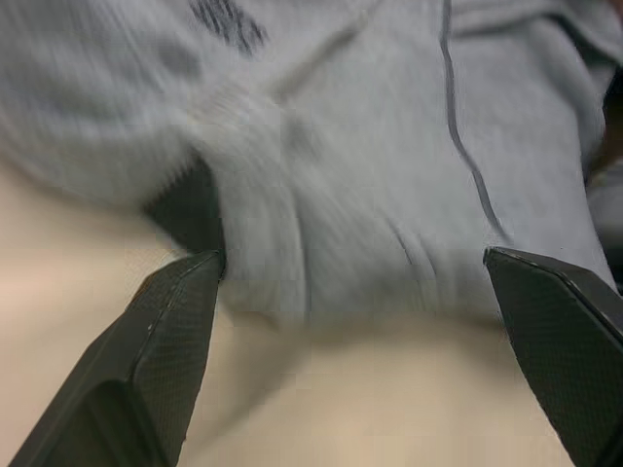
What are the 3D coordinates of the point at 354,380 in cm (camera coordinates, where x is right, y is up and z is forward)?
(1.5, -5.2, 13.5)

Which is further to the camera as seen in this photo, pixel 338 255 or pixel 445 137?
pixel 445 137

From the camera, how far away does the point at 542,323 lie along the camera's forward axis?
7.9 centimetres

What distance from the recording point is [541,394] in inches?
3.11

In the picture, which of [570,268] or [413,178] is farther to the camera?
[413,178]

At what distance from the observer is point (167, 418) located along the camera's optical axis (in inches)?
2.63

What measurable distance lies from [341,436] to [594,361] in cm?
8.7

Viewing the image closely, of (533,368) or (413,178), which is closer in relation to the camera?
(533,368)

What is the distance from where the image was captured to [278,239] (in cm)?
10.0

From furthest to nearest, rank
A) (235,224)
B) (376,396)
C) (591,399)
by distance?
(376,396) → (235,224) → (591,399)

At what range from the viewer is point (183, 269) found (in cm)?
8.1

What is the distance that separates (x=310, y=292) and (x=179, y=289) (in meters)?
0.050

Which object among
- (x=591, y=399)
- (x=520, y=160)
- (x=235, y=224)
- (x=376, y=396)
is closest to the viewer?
(x=591, y=399)

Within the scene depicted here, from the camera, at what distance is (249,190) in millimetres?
96

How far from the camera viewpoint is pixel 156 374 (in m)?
0.064

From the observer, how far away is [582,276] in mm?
73

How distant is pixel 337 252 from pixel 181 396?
0.058 m

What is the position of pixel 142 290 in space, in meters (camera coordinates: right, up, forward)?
(-0.033, -0.011, 0.075)

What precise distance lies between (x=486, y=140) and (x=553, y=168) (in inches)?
1.63

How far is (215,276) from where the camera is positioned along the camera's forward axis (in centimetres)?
9.5

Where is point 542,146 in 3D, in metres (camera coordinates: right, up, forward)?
(0.121, 0.046, 0.198)
